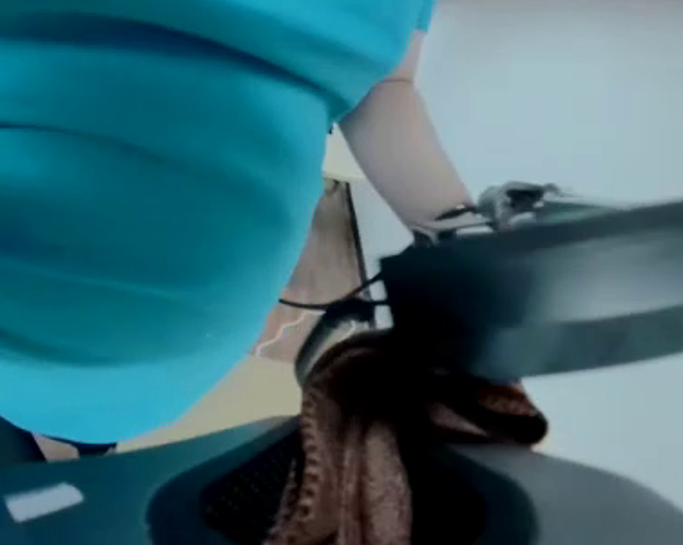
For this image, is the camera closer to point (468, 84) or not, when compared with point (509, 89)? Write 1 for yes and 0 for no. 0
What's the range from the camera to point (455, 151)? 141.1 cm
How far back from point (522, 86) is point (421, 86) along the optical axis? 86.8 cm
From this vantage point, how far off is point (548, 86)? 92.3 cm
